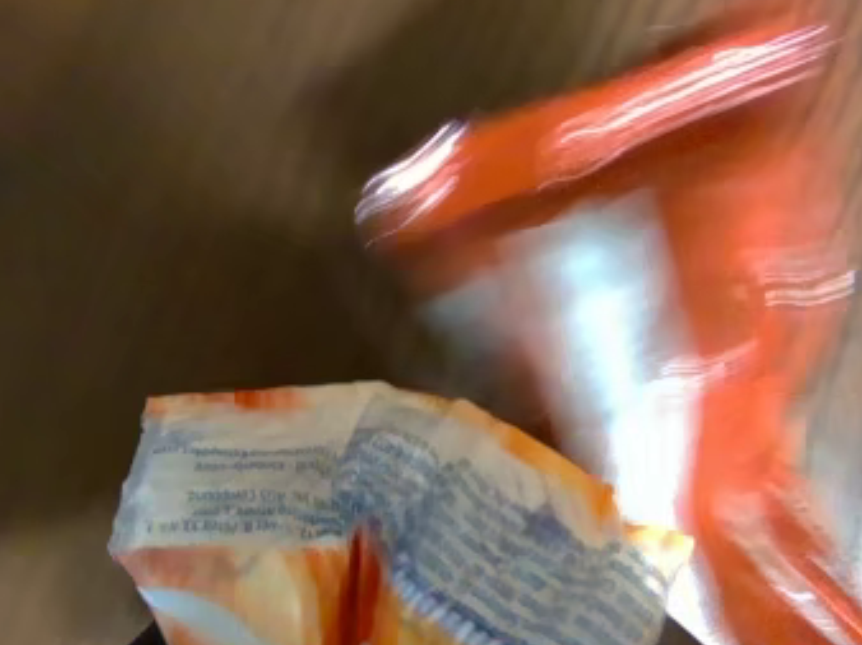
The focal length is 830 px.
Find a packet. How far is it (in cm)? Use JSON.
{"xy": [406, 587], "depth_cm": 7.1}
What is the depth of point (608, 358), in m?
0.128
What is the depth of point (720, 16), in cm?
12.4
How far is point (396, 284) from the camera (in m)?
0.123
